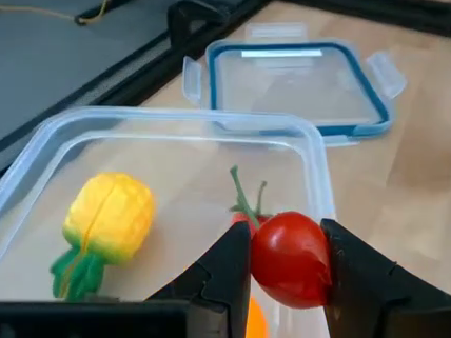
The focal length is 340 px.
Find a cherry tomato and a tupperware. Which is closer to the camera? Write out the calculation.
Cherry tomato: at (289, 243), depth ≈ 9.0 cm
Tupperware: at (279, 72), depth ≈ 37.2 cm
Comparison: 9.0 < 37.2
Answer: cherry tomato
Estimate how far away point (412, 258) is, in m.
0.227
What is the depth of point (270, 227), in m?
0.095
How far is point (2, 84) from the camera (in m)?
1.862
